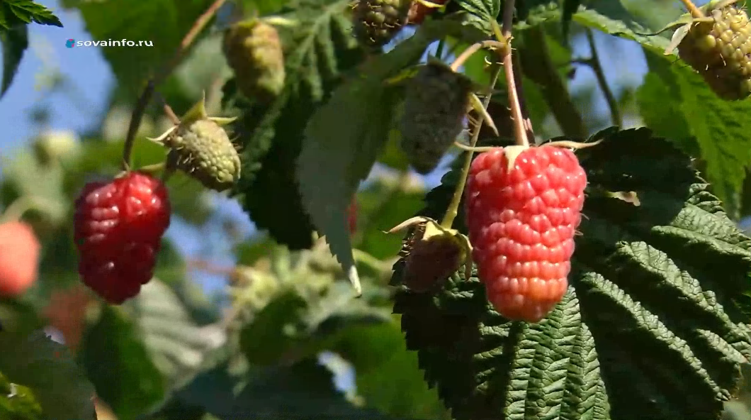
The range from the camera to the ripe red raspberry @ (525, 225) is 9 inches.
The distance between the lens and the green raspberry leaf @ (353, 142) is 9 inches.
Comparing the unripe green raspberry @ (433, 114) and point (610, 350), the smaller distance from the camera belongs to the unripe green raspberry @ (433, 114).
